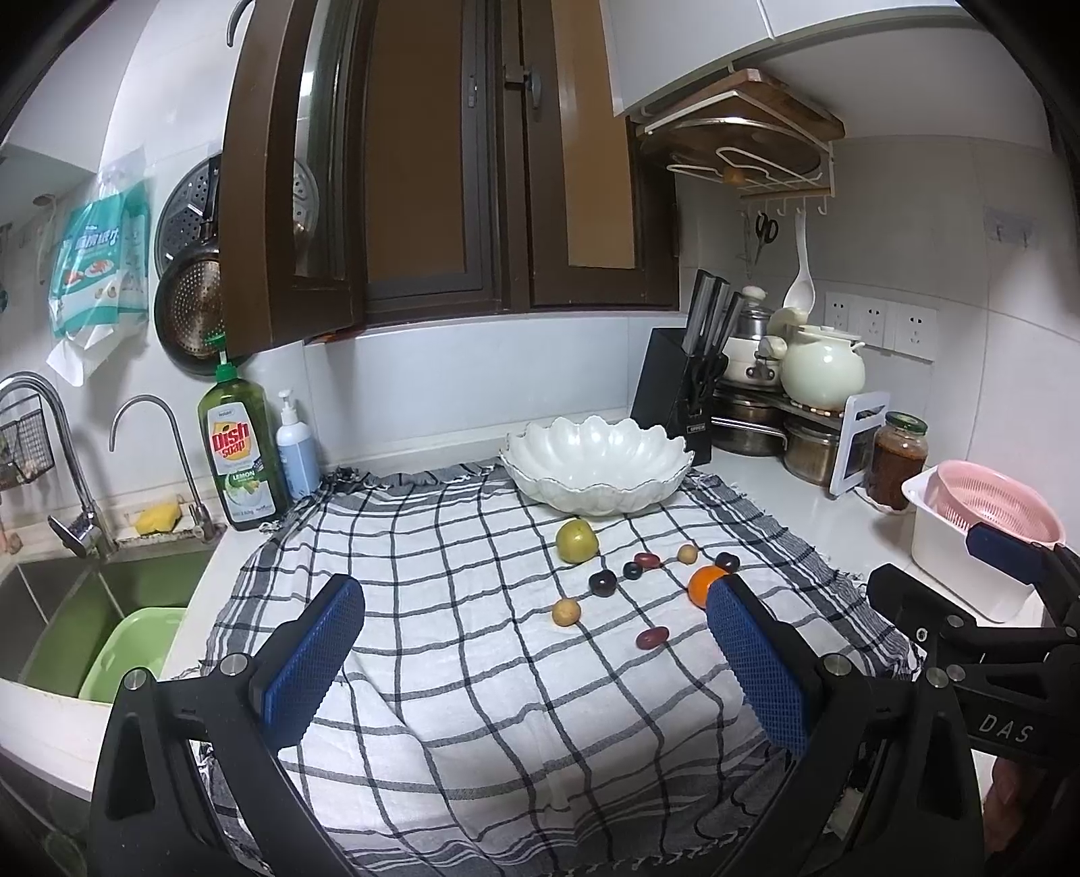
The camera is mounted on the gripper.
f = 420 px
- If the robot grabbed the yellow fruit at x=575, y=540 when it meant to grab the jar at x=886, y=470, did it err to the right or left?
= left
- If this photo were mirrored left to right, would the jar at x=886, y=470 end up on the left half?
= yes
